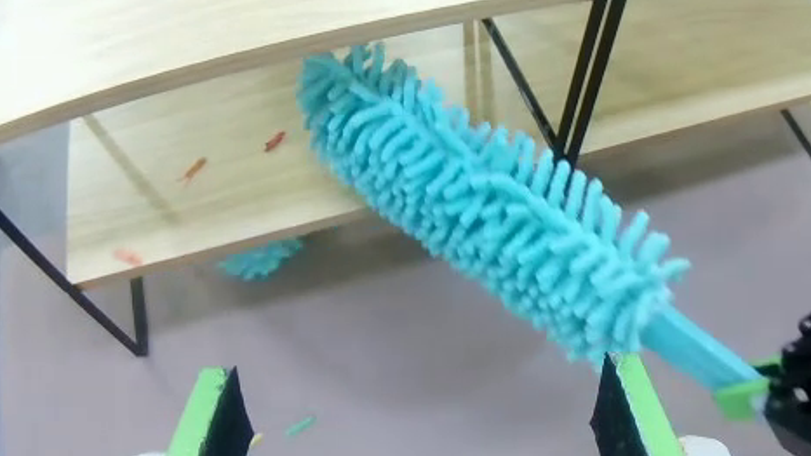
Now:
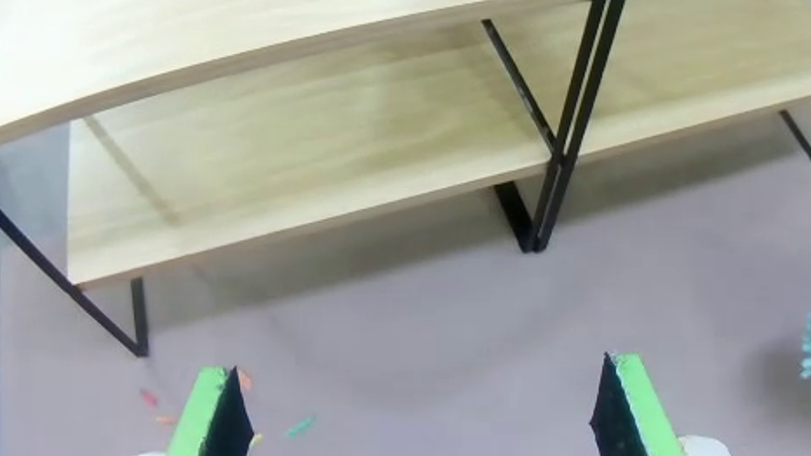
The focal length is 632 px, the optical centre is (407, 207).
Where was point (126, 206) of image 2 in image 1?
[125, 205]
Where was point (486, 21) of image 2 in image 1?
[486, 20]
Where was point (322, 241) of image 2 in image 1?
[322, 240]
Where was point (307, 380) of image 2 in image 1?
[307, 380]
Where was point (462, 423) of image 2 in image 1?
[462, 423]
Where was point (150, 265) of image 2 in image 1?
[149, 264]
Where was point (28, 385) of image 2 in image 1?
[28, 385]
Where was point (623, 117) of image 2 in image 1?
[624, 116]
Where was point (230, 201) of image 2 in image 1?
[230, 200]
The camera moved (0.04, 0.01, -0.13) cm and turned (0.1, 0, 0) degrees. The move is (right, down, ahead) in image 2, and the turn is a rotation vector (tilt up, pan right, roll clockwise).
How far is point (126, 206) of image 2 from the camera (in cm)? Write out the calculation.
Match in image 1: (125, 205)
Lens distortion: too large to triangulate
Depth ≈ 48.3 cm
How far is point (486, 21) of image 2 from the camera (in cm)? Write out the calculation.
Match in image 1: (486, 20)
Lens distortion: small
With the camera's turn undone = (486, 20) rotated by (-0.1, 0, 0) degrees = (486, 21)
Parallax in x = 486 − 486 = 0 px, too small to triangulate
Depth ≈ 57.5 cm
